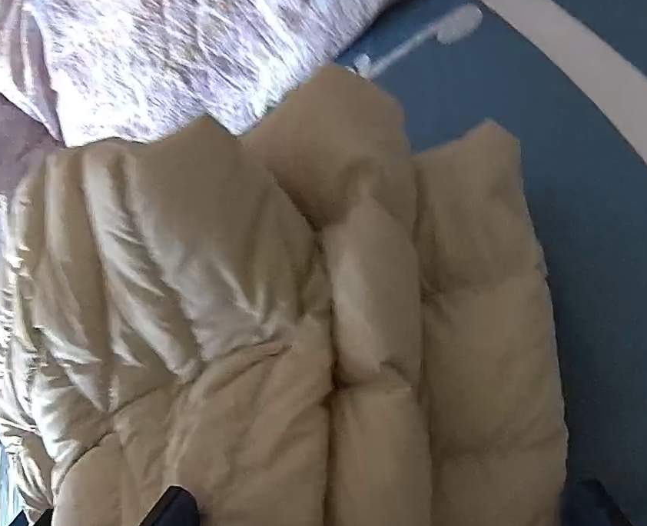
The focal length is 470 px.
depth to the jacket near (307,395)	4 in
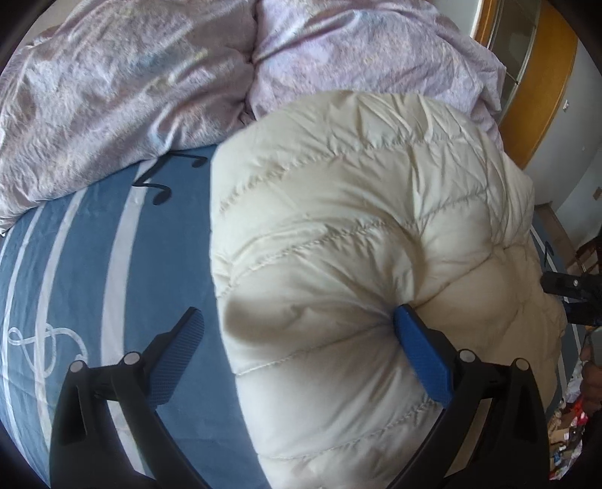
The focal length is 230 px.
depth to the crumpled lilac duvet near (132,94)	8 in
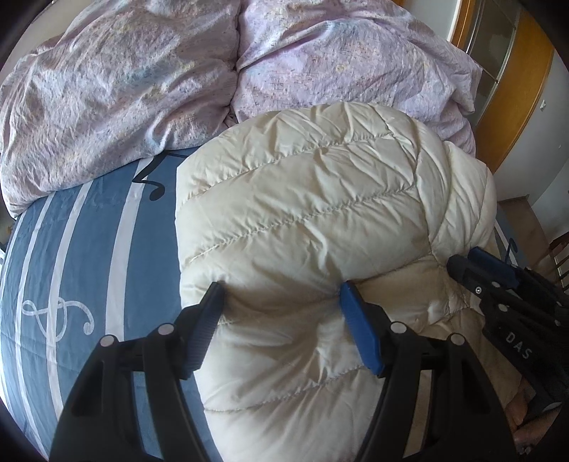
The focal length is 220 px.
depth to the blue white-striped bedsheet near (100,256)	8 in
